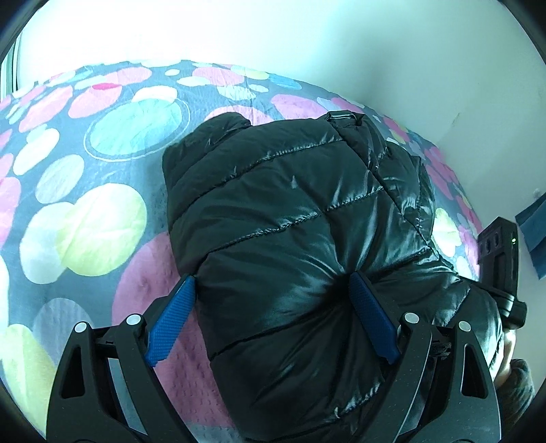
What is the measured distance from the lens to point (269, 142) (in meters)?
0.13

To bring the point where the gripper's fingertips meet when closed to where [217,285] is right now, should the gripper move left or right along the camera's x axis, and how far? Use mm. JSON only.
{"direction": "left", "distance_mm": 30}

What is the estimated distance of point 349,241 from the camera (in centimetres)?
11.5

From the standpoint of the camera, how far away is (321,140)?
0.460ft

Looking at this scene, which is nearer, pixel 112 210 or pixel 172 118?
pixel 112 210

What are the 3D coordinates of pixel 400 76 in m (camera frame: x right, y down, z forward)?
(0.444, -0.505, 0.509)

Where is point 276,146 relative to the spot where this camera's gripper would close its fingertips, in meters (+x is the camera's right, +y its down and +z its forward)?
(0.002, -0.083, 0.001)

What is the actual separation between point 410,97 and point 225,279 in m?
0.88

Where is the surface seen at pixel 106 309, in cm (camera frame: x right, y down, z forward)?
(-12.6, 6.7, 10.9)

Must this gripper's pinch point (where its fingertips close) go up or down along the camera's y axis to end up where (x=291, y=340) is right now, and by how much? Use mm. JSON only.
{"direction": "down", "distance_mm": 25}

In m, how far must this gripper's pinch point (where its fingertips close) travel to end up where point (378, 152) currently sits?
0.12

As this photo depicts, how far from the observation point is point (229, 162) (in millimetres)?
128

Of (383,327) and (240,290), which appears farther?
(240,290)

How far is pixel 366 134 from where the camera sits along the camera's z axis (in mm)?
154

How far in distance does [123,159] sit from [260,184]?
186 millimetres

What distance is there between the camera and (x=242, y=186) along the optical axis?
0.12m

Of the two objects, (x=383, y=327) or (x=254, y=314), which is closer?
(x=383, y=327)

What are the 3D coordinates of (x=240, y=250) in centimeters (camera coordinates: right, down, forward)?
(-1.8, 1.6, 10.7)

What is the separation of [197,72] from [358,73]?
0.48 m

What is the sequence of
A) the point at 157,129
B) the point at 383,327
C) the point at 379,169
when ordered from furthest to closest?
1. the point at 157,129
2. the point at 379,169
3. the point at 383,327

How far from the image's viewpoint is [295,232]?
0.11 m

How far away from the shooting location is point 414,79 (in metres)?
0.51

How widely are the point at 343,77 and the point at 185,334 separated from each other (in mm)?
717

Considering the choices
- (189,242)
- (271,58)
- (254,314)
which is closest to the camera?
(254,314)

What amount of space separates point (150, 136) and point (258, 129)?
17.6 cm

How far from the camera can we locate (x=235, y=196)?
11.9 cm

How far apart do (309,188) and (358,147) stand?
2.38 inches
